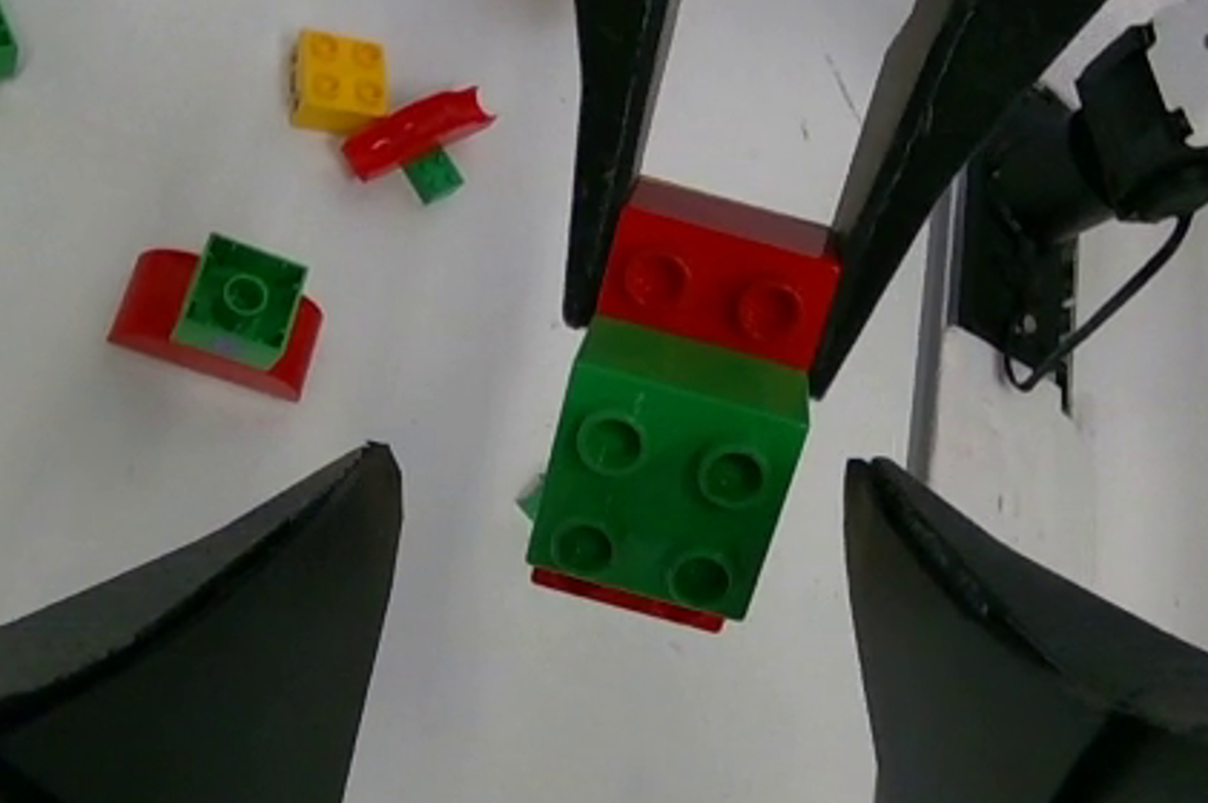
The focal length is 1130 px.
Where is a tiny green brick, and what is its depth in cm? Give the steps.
Location: (242, 305)
Endpoints: (224, 357), (259, 251)
Span in pixels = sqrt((259 - 224)**2 + (357 - 251)**2) = 112 px
Real span ~ 3.6 cm
Depth = focal length * real span / span in pixels = 1130 * 3.6 / 112 = 36.3 cm
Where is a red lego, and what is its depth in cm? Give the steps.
Location: (713, 271)
Endpoints: (616, 243), (831, 303)
Span in pixels = sqrt((831 - 616)**2 + (303 - 243)**2) = 223 px
Real span ~ 3.1 cm
Depth = focal length * real span / span in pixels = 1130 * 3.1 / 223 = 15.7 cm
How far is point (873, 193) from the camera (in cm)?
15.3
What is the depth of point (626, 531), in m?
0.147
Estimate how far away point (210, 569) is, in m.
0.100
